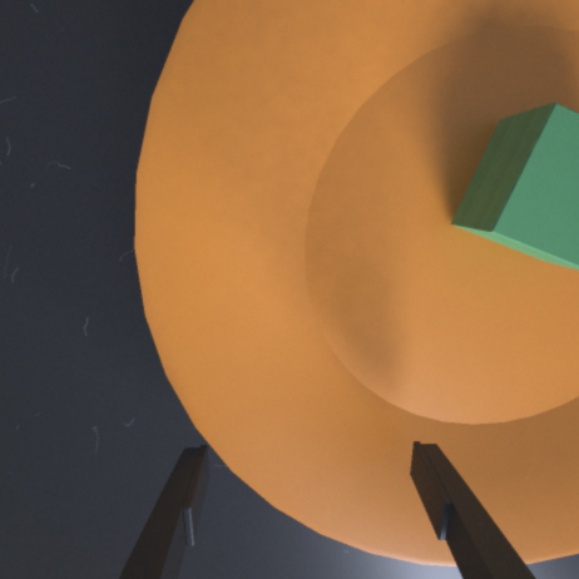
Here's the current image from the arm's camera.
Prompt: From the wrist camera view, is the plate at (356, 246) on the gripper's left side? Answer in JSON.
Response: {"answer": false}

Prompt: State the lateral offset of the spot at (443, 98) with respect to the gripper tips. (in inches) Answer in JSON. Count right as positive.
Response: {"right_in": 1.7}

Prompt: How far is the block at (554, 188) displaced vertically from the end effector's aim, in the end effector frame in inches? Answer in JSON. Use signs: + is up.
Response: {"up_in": 3.7}

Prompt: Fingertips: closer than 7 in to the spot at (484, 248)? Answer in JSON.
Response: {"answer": true}

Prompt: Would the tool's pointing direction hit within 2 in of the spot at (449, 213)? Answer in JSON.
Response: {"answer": false}

